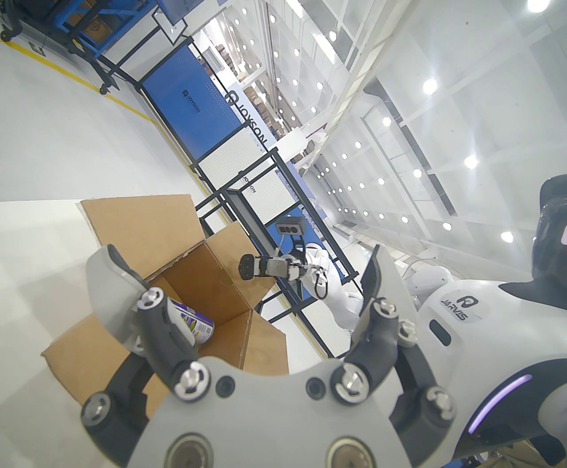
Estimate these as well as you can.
Could you estimate how far the spot at (91, 169) is from the camera? In meters, please. Roughly is fine. Number only. 1.4
what is distance of the spot at (155, 126) to the camera
In meters, please. Roughly is fine. Number only. 2.9
Quick one: how much further out is the spot at (461, 261) than the spot at (125, 390)? In meters, please. Roughly is fine. Number only. 5.0
How far away from the viewer does the spot at (285, 351) sit? In meters, please. Roughly is fine. Number only. 0.5
The spot at (499, 218) — depth? In meters, please. Roughly is fine. Number only. 4.0
The spot at (471, 224) closer than 10 metres to the lens? Yes.
How far are the spot at (155, 126) and the spot at (499, 218) from each other? In meters, please. Roughly is fine. Number only. 6.5
How much distance lies between the spot at (461, 261) and the spot at (91, 169), point to point? In meters, please. Roughly is fine. Number only. 7.0
